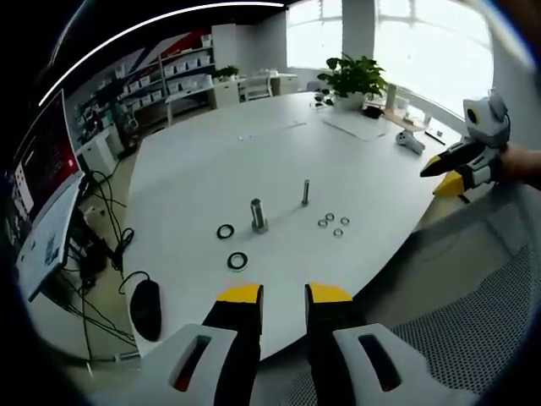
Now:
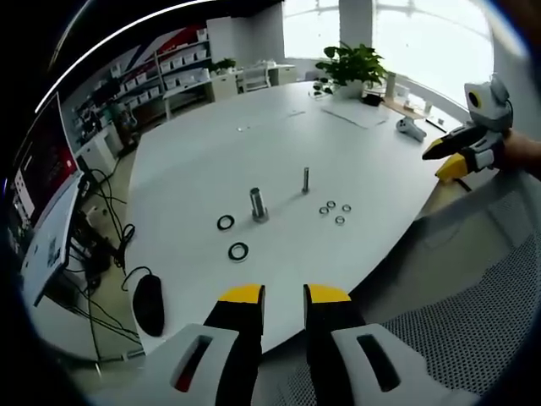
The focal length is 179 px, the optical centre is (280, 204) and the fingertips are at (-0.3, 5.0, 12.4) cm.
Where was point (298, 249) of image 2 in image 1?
[297, 260]
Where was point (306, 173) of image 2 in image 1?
[306, 186]
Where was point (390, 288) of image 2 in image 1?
[387, 298]
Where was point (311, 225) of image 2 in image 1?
[309, 237]
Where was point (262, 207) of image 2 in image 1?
[262, 218]
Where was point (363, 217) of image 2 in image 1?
[361, 230]
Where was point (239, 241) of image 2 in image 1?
[238, 251]
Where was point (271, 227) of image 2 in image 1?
[271, 238]
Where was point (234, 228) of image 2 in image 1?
[234, 238]
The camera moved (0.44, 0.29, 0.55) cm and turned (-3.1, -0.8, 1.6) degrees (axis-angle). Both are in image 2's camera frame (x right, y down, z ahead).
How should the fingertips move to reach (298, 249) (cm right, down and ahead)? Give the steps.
Match in image 1: (297, 260)
Lens distortion: small
Corrected for the turn = (297, 260) rotated by (3.1, 0.8, -1.6) degrees = (301, 249)
Shift in x = 301 − 298 = 3 px, too small to triangulate
Estimated depth ≈ 29.2 cm
Right of the camera ≈ 3.1 cm
Down from the camera ≈ 7.6 cm
From the fingertips = (right, down, depth) − fingertips = (3.1, 7.6, 29.2) − (-0.3, 5.0, 12.4) = (3.4, 2.6, 16.8) cm
If I closed now, would that point be between the fingertips? no
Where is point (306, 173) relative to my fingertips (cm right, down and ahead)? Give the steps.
Match in image 1: (306, 186)
Lens distortion: small
Corrected for the turn = (306, 186) rotated by (3.1, 0.8, -1.6) degrees = (308, 175)
Shift in x = 308 − 306 = 2 px, too small to triangulate
Estimated depth ≈ 33.5 cm
Right of the camera = (x − centre x) × depth ÷ focal length = (306 − 280) × 33.5 ÷ 179 = 4.9 cm
Down from the camera = (y − centre y) × depth ÷ focal length = (173 − 204) × 33.5 ÷ 179 = -5.8 cm
From the fingertips = (right, down, depth) − fingertips = (4.9, -5.8, 33.5) − (-0.3, 5.0, 12.4) = (5.2, -10.8, 21.1) cm
If I closed now, would that point be between the fingertips? no
